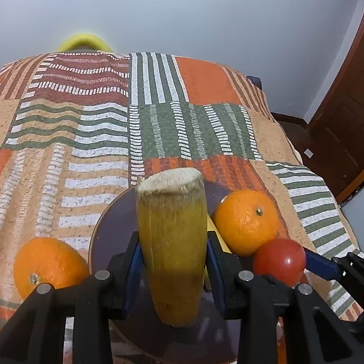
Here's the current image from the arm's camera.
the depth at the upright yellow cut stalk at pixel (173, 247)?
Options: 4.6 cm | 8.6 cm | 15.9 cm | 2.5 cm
8.6 cm
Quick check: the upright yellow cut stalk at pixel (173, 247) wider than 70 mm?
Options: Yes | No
No
